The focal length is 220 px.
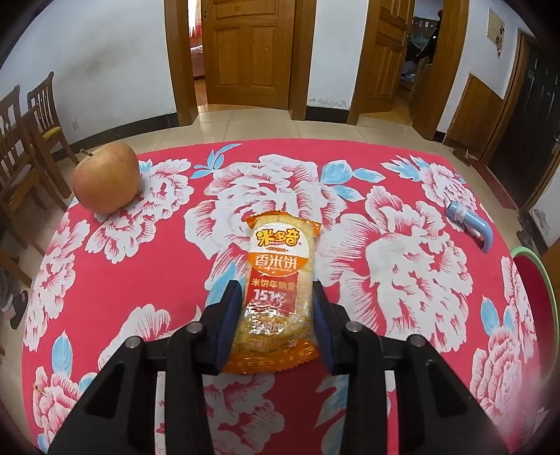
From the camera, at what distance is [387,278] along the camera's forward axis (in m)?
0.136

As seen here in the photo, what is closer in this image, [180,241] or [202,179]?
[180,241]

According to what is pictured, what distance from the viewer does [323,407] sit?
85mm

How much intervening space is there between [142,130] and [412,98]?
3.367 metres

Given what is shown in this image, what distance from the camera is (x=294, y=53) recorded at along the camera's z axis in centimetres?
117.1

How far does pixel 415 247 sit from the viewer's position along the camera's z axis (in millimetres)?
153

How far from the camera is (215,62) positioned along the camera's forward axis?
1.378m

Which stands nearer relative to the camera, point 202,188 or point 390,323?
point 390,323

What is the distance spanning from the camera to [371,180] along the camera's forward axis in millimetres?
202

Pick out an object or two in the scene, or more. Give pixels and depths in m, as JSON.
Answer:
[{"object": "wrapper", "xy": [277, 294], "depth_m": 0.105}, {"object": "tabletop", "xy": [140, 280], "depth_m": 0.126}]

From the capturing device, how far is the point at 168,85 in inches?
44.94

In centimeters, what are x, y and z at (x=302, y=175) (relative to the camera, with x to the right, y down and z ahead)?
(2.3, -5.3, 19.9)

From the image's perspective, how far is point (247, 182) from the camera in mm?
190

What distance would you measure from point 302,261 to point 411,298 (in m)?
0.087

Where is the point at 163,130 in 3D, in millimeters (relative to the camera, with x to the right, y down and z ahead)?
(-911, -807, 1408)

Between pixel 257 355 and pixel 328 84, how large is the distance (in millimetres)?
1679

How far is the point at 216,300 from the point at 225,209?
76mm

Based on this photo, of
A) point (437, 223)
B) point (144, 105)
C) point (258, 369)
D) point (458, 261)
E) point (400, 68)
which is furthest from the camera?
point (400, 68)
